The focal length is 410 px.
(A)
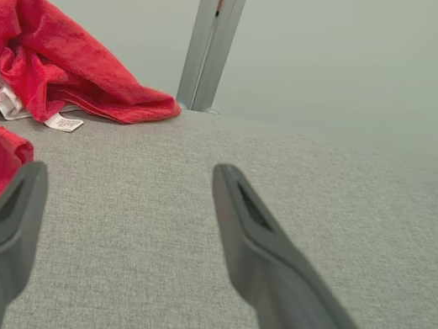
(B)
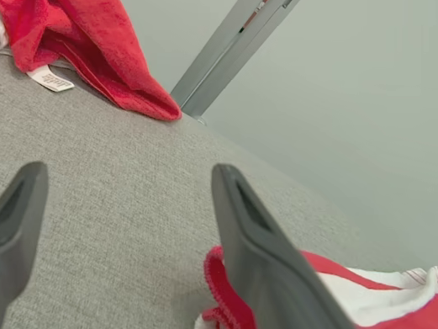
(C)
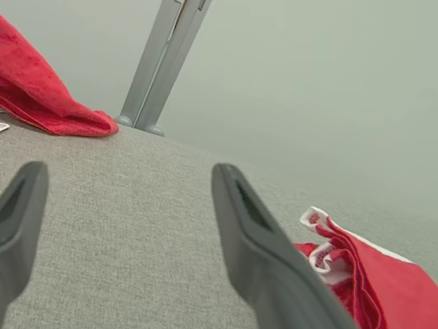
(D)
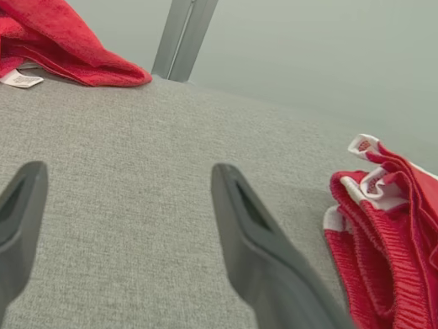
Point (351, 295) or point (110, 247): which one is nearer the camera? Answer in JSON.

{"result": "point (110, 247)"}

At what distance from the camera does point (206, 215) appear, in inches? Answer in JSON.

{"result_in": 10.8}

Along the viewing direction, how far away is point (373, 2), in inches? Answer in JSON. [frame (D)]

{"result_in": 29.7}

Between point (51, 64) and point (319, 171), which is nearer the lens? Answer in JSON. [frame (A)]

{"result": "point (51, 64)"}

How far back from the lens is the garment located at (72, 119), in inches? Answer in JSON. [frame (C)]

{"result_in": 14.5}

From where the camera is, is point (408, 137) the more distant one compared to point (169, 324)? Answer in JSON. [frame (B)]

{"result": true}

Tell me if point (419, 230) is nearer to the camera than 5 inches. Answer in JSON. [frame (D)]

{"result": false}

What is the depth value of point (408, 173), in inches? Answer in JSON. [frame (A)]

{"result_in": 19.0}

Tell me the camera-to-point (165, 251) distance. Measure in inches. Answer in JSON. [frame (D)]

{"result_in": 9.3}

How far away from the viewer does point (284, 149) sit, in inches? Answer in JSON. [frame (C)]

{"result_in": 34.3}

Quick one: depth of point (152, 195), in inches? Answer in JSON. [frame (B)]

{"result_in": 10.7}

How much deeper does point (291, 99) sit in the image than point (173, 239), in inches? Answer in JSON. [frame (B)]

{"result_in": 19.3}

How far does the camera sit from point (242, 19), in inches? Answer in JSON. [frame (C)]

{"result_in": 28.1}

